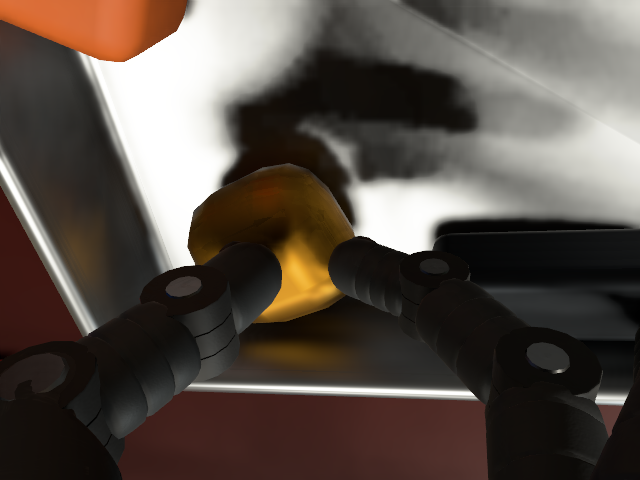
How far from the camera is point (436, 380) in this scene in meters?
0.150

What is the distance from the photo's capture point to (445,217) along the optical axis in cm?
16.5

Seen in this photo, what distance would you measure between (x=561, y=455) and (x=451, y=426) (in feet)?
0.584

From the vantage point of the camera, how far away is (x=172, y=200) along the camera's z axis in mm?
176

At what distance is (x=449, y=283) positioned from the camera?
10.9 cm

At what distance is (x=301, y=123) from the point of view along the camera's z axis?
6.03 inches

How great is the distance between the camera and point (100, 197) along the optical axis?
0.159m

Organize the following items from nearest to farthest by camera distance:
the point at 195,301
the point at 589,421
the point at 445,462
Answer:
the point at 589,421 < the point at 195,301 < the point at 445,462

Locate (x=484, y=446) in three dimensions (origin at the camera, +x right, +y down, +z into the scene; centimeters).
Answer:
(8.0, 10.0, 24.2)

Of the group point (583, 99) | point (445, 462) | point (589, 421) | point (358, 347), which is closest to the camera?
point (589, 421)

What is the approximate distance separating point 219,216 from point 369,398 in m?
0.131

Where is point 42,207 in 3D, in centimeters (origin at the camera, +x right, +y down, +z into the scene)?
(-7.5, -0.9, 13.4)

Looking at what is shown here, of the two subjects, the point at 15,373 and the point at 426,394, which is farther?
the point at 426,394

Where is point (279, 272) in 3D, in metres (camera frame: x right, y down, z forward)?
(-0.010, 0.008, 0.128)

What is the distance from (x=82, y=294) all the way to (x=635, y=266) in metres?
0.160

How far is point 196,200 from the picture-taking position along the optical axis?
17.5cm

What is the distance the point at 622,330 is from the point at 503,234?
0.043 metres

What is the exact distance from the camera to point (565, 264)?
0.144 meters

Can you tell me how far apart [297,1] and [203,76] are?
0.036 metres

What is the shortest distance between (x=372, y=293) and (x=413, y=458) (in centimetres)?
17.1

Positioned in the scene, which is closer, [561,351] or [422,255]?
[561,351]

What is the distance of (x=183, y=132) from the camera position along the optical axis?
16.1 cm

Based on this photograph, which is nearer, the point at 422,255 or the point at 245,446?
the point at 422,255
